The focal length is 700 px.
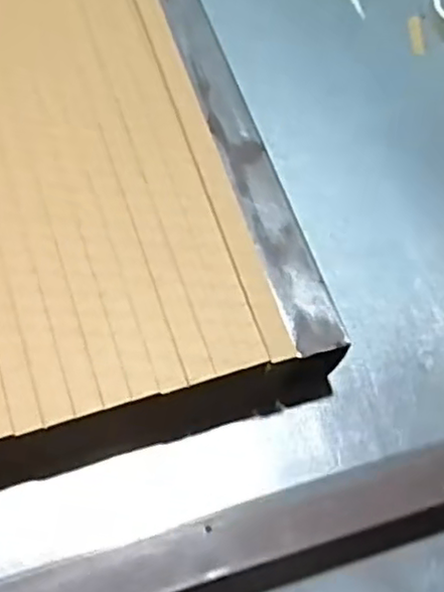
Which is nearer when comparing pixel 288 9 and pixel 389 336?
pixel 389 336

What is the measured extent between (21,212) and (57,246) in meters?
0.038

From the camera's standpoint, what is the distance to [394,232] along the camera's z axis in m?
0.608

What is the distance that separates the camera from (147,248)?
1.606 ft

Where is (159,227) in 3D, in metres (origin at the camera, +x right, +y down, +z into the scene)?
(-0.045, -0.049, 0.498)

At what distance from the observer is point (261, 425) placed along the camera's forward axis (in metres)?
0.532

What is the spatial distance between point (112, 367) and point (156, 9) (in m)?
0.310

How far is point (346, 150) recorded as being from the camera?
63.2 cm

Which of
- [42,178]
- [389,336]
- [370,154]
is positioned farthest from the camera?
[370,154]

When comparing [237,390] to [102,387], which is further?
[237,390]

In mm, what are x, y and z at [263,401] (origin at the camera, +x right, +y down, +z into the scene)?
(31, 81, 536)

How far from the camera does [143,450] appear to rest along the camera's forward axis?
517 millimetres

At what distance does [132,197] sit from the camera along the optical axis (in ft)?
1.658

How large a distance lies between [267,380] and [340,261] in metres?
0.121

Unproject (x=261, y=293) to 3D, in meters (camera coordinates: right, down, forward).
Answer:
(0.027, -0.001, 0.483)

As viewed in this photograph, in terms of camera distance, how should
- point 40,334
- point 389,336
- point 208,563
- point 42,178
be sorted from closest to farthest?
point 208,563 → point 40,334 → point 42,178 → point 389,336

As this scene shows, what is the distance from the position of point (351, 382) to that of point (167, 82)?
27.4 cm

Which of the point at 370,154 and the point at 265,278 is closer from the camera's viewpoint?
the point at 265,278

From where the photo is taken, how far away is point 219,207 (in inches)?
19.90

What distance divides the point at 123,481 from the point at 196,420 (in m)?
0.071

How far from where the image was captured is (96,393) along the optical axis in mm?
444

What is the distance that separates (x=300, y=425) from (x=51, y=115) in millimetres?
302

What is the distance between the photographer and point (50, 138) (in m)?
0.518
